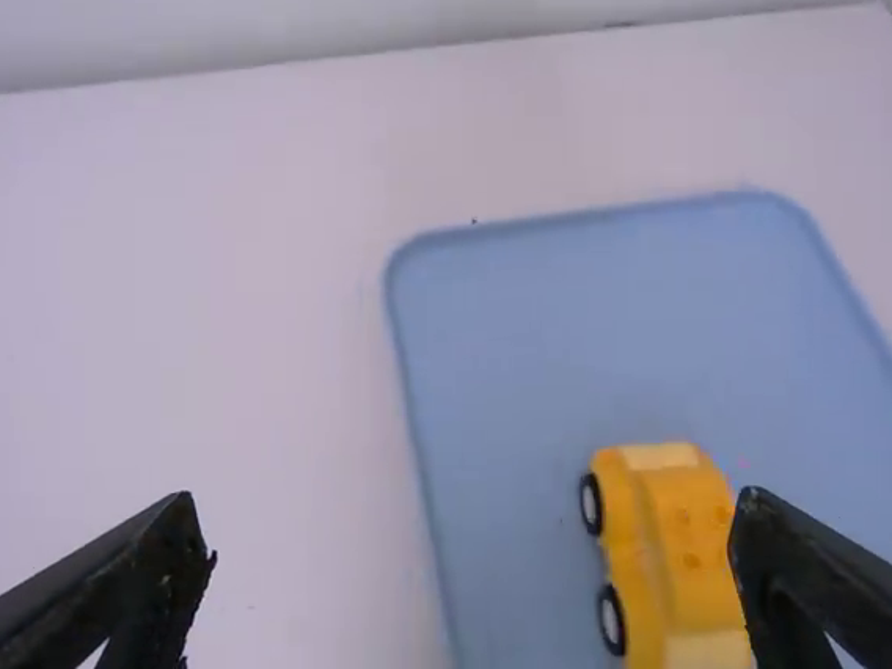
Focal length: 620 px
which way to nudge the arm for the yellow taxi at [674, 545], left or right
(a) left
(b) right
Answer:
(b) right
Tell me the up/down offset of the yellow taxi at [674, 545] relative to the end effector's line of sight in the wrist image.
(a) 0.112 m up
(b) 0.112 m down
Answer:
(b) 0.112 m down
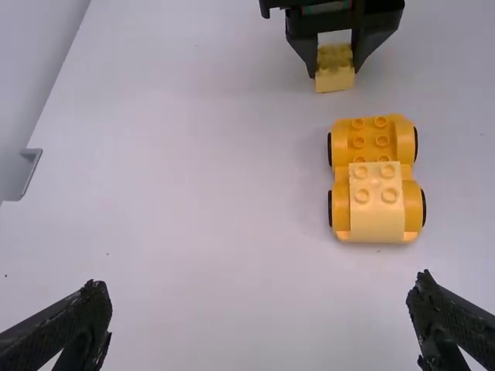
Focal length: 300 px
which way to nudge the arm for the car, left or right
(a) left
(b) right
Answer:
(b) right
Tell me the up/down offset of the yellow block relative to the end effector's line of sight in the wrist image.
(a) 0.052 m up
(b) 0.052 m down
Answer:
(a) 0.052 m up
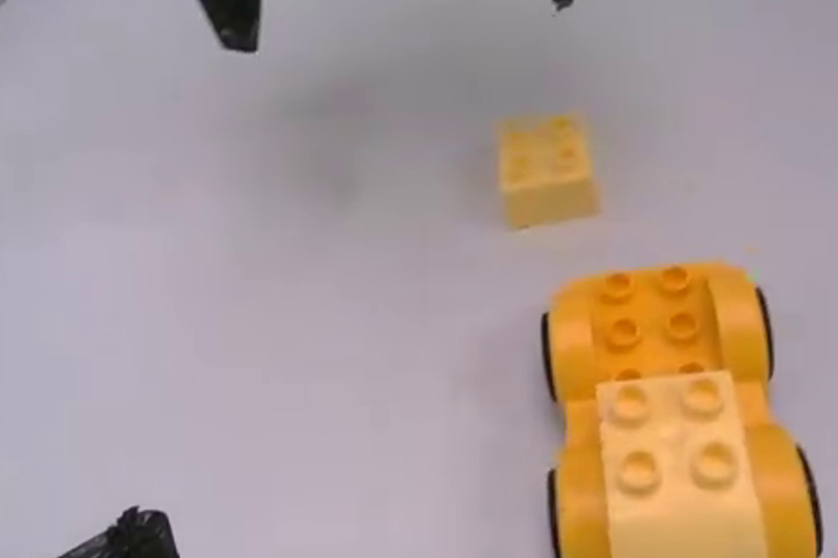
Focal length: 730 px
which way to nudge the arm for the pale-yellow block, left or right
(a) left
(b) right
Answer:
(b) right
